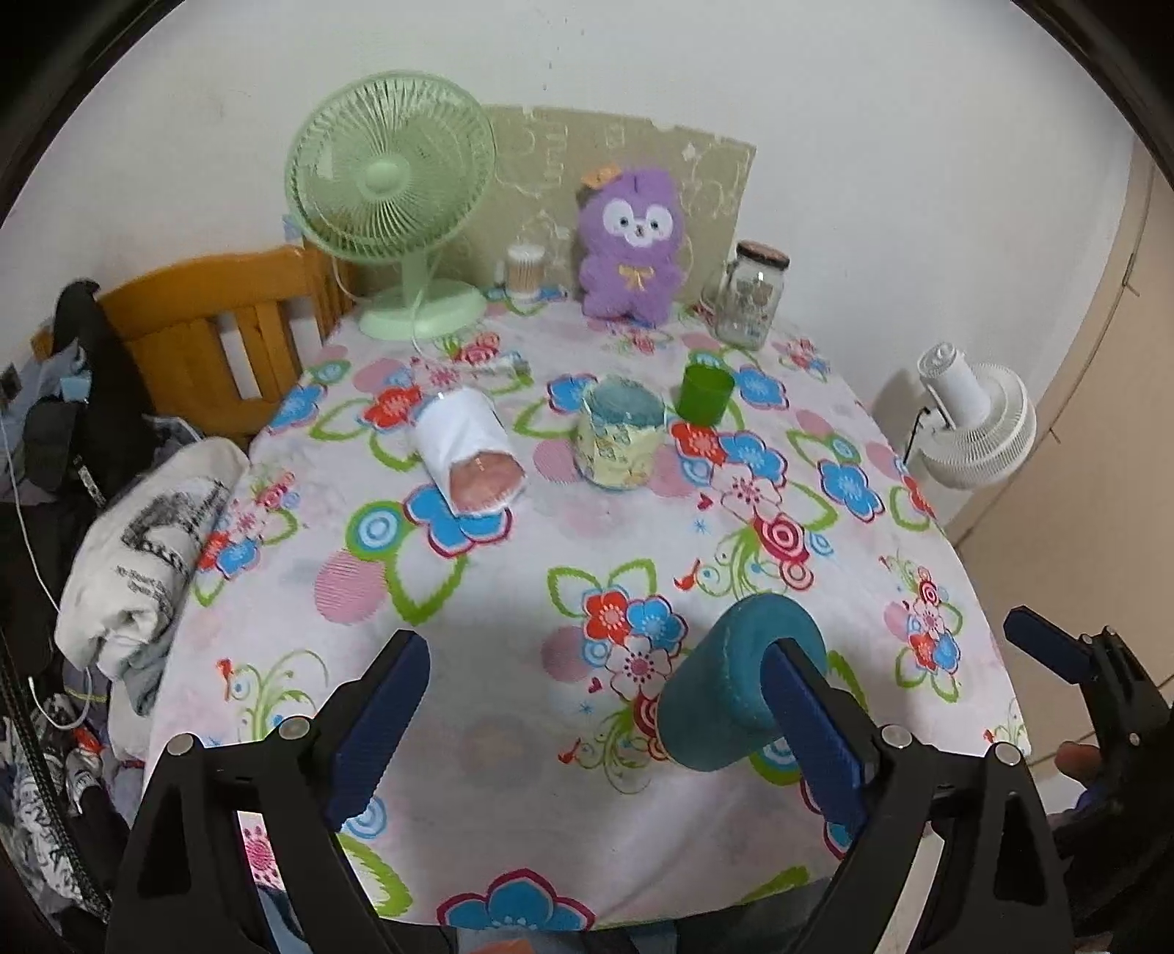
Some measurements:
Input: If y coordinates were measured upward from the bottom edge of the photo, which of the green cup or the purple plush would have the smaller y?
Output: the green cup
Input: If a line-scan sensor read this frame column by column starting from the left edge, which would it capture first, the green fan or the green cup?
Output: the green fan
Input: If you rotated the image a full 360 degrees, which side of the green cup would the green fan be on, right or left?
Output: left
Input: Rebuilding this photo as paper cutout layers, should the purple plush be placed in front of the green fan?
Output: no
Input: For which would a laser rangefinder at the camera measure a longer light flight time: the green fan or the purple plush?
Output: the purple plush
